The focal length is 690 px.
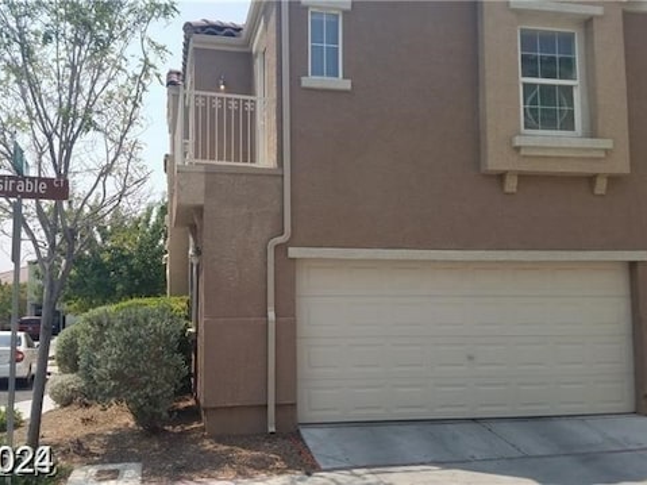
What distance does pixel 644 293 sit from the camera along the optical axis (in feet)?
31.4

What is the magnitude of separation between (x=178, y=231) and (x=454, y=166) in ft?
30.6

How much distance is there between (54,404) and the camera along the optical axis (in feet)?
39.9

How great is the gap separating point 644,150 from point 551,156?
1.57 meters

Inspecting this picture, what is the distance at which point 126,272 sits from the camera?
27414 millimetres

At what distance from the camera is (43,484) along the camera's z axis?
6.12m

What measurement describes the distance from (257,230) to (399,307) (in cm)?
215

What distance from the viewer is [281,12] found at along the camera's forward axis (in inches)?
347

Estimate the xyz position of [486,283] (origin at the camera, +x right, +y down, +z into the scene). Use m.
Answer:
(2.22, 0.55, 9.38)

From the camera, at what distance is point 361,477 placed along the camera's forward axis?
691 centimetres

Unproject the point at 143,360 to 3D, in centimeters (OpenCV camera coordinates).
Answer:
(-210, 137, 807)

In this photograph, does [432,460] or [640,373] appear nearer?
[432,460]

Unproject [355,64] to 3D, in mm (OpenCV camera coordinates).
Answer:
(423, -2325, 9008)

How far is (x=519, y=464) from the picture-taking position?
7467 millimetres

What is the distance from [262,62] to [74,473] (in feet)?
22.1

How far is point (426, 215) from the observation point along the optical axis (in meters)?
9.02

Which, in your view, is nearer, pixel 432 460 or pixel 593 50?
pixel 432 460

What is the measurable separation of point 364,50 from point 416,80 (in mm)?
803

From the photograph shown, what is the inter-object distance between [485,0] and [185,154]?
4.68 meters

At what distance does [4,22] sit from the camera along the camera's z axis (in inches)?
301

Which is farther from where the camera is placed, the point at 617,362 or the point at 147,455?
the point at 617,362
